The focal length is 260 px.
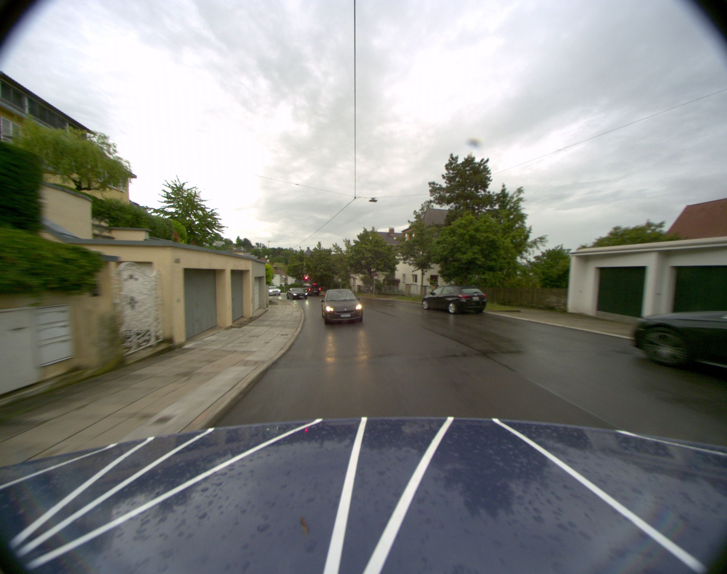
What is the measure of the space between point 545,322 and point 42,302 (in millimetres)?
14849

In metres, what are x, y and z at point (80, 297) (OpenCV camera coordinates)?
(-4.39, 0.11, 3.94)

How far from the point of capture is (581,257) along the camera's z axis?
12672 mm

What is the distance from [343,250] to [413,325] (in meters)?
28.9

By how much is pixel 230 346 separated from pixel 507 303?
56.3 feet

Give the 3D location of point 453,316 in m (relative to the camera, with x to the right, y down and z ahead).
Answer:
(4.44, 1.34, 12.74)

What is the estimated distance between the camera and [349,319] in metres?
10.5

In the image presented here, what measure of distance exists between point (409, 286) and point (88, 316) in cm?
2872

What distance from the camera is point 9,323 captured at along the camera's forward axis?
323cm

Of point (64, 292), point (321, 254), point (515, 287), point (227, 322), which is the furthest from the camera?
point (321, 254)

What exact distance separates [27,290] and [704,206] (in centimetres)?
3729

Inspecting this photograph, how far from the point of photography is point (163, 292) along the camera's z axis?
5.90 m

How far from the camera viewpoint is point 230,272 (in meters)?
9.48

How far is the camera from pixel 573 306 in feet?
43.1

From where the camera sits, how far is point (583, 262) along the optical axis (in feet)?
42.4

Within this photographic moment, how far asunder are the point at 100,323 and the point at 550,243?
2320cm

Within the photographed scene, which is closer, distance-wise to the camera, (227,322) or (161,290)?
(161,290)

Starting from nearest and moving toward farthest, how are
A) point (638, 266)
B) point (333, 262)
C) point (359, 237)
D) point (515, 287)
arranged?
point (638, 266)
point (515, 287)
point (359, 237)
point (333, 262)

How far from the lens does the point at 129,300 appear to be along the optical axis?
17.0 feet

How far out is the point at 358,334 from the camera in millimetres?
8909

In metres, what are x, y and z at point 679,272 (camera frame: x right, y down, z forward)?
(11.75, -0.65, 9.54)

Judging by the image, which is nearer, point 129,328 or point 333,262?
point 129,328

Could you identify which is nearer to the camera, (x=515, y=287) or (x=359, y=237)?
(x=515, y=287)
